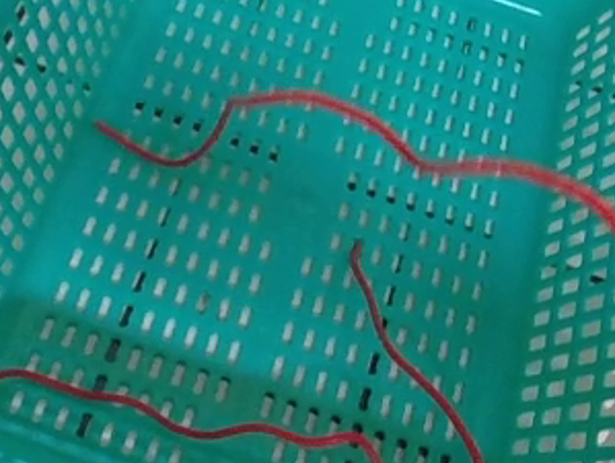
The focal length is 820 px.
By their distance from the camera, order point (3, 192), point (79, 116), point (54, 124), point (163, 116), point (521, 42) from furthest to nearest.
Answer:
point (521, 42) > point (163, 116) > point (79, 116) > point (54, 124) > point (3, 192)

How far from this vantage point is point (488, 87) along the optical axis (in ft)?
1.313

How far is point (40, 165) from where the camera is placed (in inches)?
11.77

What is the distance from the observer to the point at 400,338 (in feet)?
1.117

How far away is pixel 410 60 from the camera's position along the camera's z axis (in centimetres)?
39.6

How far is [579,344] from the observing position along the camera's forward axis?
313 millimetres

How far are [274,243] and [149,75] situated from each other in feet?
0.313

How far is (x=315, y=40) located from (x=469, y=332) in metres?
0.151

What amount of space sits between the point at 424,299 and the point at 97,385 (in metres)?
0.139

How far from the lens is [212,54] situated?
0.372m

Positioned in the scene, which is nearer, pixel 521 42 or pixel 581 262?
pixel 581 262

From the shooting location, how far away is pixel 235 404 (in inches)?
12.23

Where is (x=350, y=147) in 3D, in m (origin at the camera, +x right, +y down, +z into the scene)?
(0.018, -0.037, 0.370)

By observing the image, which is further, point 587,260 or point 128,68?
point 128,68

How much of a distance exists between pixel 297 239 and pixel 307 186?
0.086 ft

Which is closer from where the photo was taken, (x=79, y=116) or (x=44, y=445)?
(x=44, y=445)

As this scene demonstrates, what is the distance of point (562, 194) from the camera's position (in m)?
0.364

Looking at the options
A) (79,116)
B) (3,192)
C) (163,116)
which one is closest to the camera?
(3,192)

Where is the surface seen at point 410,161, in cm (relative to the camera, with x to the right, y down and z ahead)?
(4.4, -3.1, 37.3)

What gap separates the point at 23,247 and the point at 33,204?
0.017 m

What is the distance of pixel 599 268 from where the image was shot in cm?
32.2

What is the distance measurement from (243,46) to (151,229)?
4.07 inches

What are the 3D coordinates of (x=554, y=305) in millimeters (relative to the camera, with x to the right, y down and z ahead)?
(95, 29, 336)
